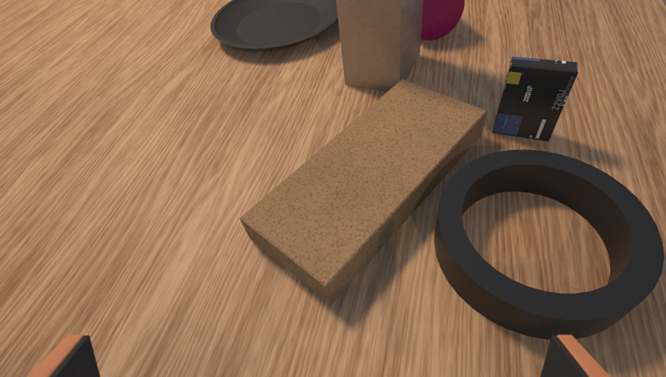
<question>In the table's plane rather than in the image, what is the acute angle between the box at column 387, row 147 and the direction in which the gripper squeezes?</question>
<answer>48 deg</answer>
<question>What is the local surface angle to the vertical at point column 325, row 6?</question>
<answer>66 deg</answer>
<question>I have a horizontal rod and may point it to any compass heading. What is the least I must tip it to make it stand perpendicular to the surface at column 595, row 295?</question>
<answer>90 deg</answer>
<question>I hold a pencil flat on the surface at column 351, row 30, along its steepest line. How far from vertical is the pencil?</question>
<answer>0 deg</answer>
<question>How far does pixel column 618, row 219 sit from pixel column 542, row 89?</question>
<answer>8.5 cm</answer>
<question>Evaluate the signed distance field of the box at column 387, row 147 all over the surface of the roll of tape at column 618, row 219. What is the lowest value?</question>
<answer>1.2 cm</answer>
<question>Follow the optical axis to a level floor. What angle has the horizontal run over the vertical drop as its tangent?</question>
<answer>41 deg</answer>
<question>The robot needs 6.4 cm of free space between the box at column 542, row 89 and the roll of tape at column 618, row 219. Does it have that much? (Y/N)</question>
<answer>N</answer>
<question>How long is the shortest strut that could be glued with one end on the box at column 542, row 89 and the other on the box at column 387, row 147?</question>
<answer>0.8 cm</answer>
